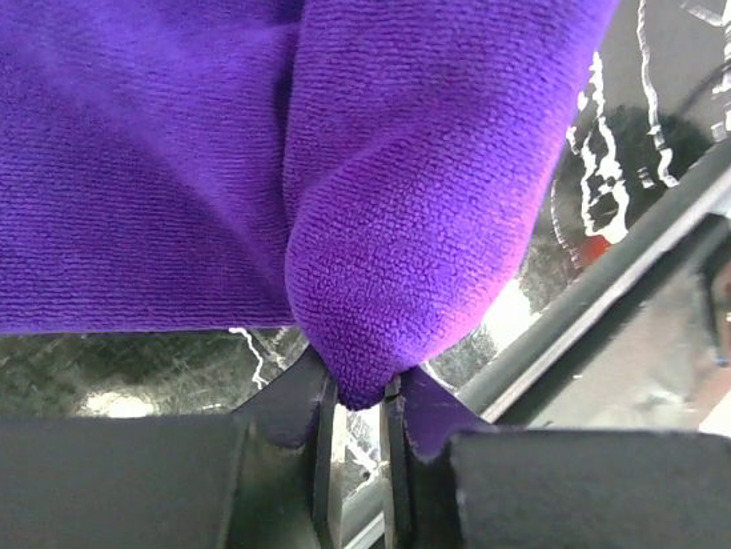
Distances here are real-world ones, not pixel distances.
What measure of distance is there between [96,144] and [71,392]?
6.4 centimetres

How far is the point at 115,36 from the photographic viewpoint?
0.343 ft

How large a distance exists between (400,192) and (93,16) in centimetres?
7.0

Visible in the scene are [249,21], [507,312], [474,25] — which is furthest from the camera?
[507,312]

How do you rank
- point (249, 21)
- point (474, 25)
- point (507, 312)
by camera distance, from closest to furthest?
point (474, 25) < point (249, 21) < point (507, 312)

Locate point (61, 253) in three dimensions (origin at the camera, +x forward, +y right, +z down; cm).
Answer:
(11.1, -6.5, -0.4)

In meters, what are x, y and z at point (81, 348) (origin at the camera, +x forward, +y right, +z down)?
(0.130, -0.071, 0.019)

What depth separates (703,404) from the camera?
0.962ft

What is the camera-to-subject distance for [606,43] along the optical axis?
7.19 inches

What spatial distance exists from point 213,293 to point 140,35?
59mm

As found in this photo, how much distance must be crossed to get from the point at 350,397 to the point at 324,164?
0.049 m

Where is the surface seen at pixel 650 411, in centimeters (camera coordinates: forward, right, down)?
(26.8, 14.9, 7.1)

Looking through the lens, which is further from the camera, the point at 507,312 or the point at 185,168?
the point at 507,312

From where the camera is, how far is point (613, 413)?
0.253 metres

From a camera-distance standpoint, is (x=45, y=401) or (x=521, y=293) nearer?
(x=45, y=401)

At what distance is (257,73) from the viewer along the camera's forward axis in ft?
0.393

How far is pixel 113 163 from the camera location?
0.111 metres

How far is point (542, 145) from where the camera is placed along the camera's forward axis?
4.14 inches

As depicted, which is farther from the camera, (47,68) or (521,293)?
(521,293)

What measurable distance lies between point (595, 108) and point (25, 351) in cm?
19.6

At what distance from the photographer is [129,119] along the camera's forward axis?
10.9cm

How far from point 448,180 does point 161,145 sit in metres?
0.063

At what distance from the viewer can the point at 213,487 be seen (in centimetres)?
4.1
